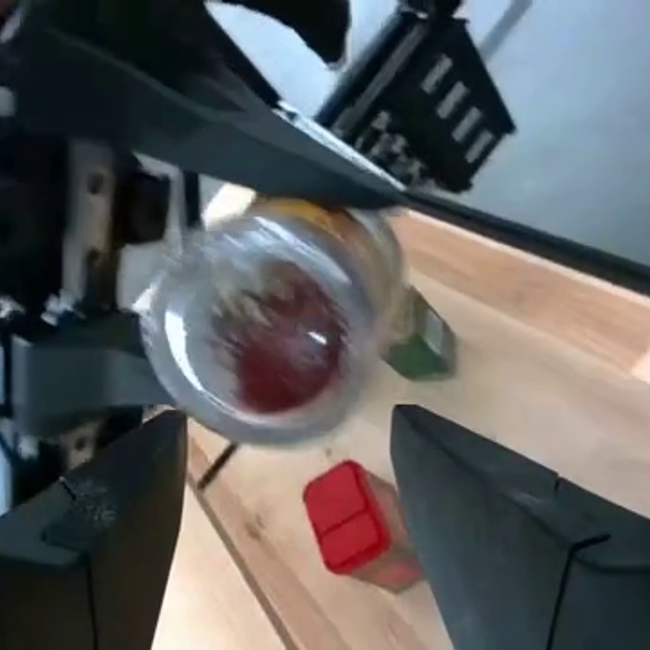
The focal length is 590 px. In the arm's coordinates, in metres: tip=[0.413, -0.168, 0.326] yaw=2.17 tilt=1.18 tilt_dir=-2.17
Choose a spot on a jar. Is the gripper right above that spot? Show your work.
Jar: pixel (264, 325)
Where the gripper would land: (294, 432)
Error right in the image ≈ 0.009 m (as if seen from straight overhead; perspective puts the point's pixel left of the landing spot)
Error up in the image ≈ 0.010 m
Image right, in the arm's axes = (cos(yaw), sin(yaw)) = (cos(2.17), sin(2.17)) = (-0.564, 0.826)
Image up, in the arm's axes = (-sin(yaw), cos(yaw)) = (-0.826, -0.564)
Move = error right × image right + error up × image up = 0.009 × (-0.564, 0.826) + 0.010 × (-0.826, -0.564) = (-0.013, 0.002) m
Target = tip + move = (0.413, -0.168) + (-0.013, 0.002) = (0.400, -0.166) m
Distance to move = √((-0.013)² + 0.002²) = 0.013 m
Lined up (within 0.02 m)? 0.013 < 0.02, so yes
